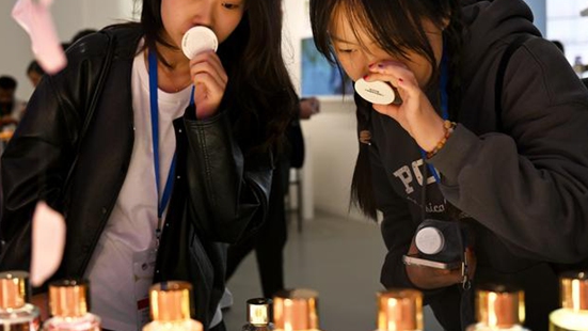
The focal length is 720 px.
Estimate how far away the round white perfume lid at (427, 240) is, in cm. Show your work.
Opposite edges: (414, 240), (444, 240)
True size ≈ 3.0 cm
Apparent size = 444 - 414 = 30 px
Depth = focal length * true size / apparent size = 720 * 3.0 / 30 = 72.0 cm
